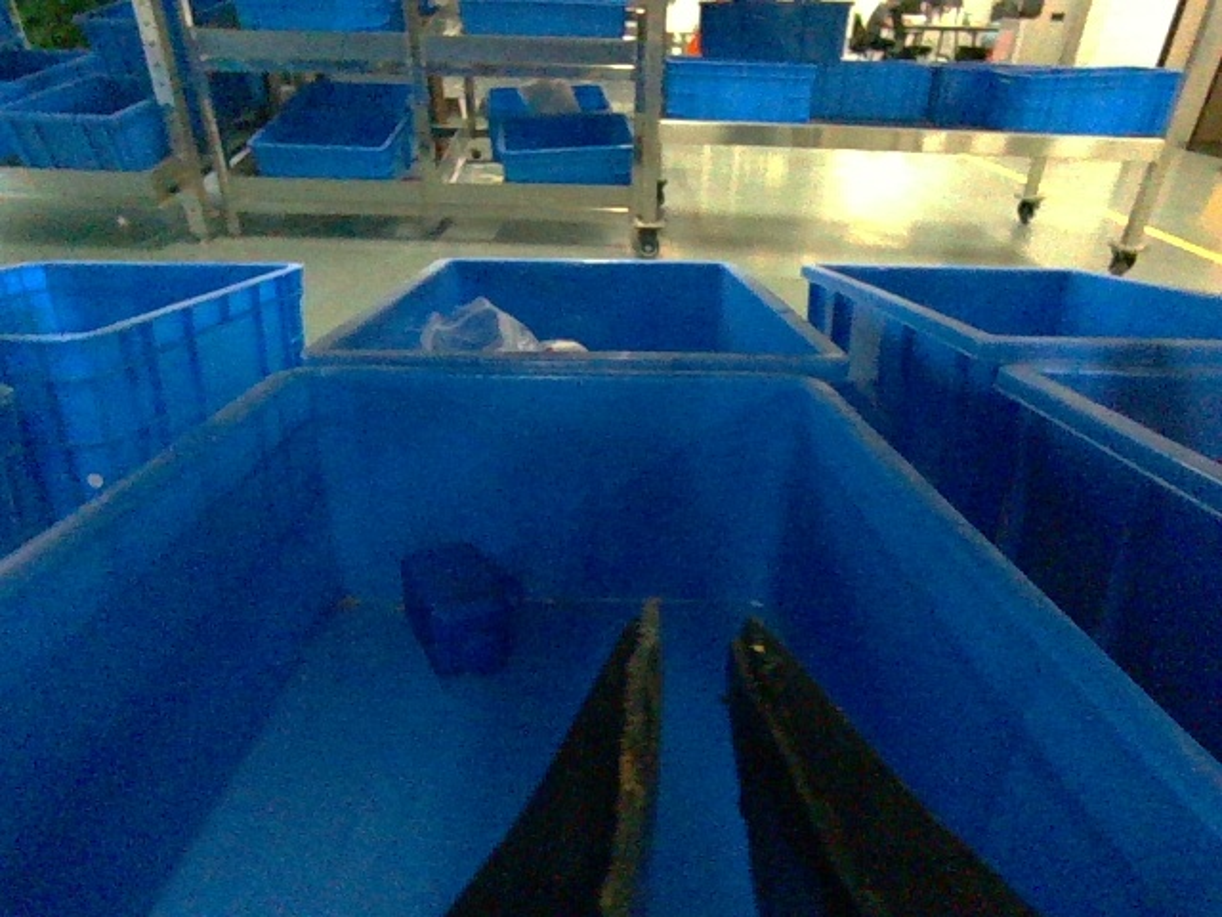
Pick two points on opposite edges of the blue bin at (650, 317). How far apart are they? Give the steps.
Actual span ≈ 34.1 cm
Edges: (372, 310), (803, 321)
Span in pixels = √((803 − 372)² + (321 − 310)²) = 431 px
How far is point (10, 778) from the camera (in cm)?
23.0
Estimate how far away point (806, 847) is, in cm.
6.6
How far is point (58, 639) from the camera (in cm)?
24.8
